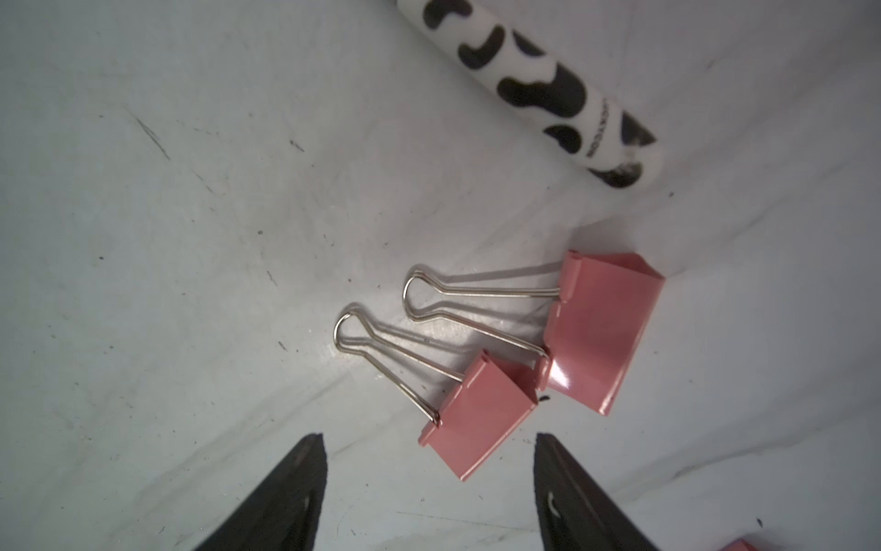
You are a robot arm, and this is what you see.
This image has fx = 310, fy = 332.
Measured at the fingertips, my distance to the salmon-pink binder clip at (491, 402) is 31 millimetres.
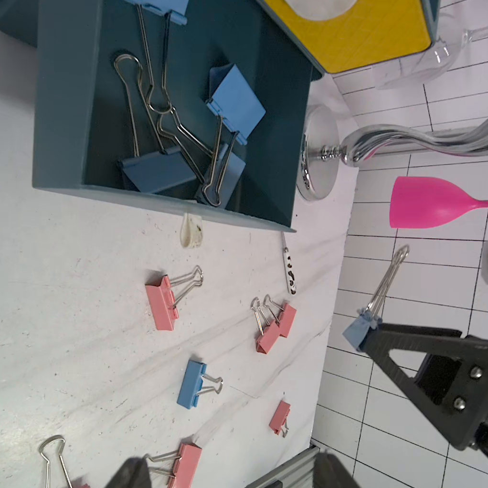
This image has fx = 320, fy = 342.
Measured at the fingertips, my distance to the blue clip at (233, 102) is 249 millimetres.
